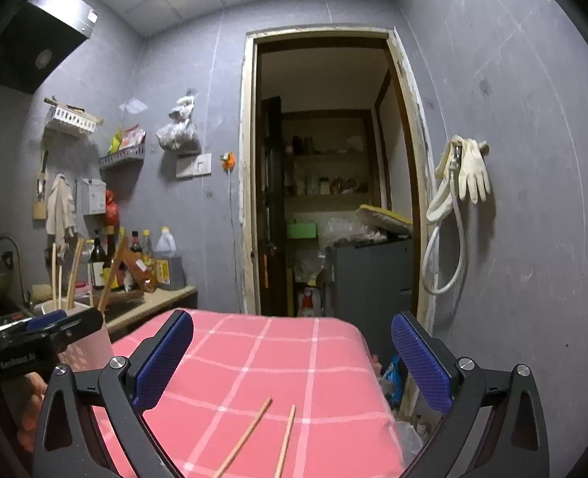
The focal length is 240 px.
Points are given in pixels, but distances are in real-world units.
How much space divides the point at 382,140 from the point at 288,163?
0.89 meters

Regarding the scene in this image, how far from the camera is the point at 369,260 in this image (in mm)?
1219

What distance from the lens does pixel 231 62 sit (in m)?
0.89

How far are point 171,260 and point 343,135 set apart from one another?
1929mm

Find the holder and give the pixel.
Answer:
(94, 333)

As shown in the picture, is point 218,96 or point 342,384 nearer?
point 342,384

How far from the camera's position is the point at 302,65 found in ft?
4.85

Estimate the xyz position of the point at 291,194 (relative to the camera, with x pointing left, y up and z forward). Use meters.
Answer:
(0.019, 0.408, 2.171)

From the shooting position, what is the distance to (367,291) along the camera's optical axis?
3.988 ft

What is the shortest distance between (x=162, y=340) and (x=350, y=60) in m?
1.94

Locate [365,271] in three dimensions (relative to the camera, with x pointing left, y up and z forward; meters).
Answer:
(-0.379, -0.168, 1.217)

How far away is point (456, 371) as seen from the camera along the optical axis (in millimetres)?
59

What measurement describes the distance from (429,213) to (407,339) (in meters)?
0.78

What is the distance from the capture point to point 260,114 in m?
1.01

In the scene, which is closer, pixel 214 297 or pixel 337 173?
pixel 214 297

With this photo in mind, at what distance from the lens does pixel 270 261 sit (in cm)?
163.3

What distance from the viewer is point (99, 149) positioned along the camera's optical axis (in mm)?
850
